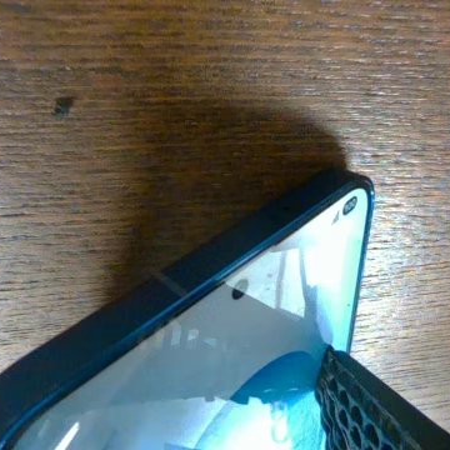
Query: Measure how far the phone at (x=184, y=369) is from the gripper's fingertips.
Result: 1.0 inches
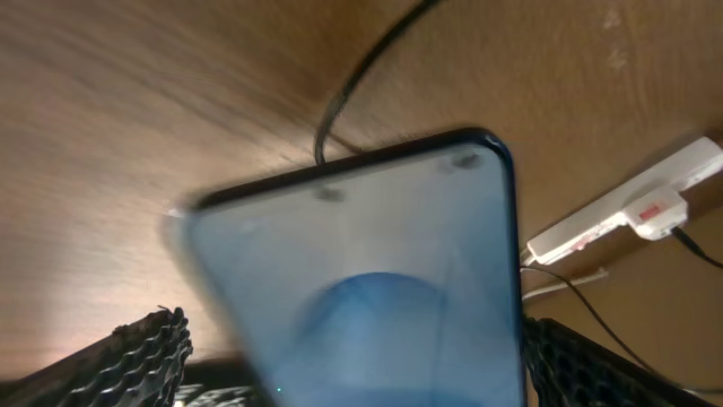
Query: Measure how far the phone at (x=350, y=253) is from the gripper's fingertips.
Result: 1.0 inches
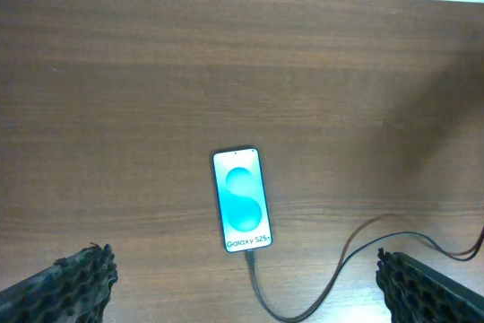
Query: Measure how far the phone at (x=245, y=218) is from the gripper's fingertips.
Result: 14.5 inches
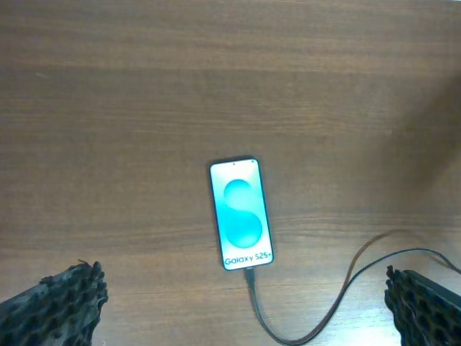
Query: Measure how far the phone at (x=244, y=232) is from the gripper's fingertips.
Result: 14.5 inches
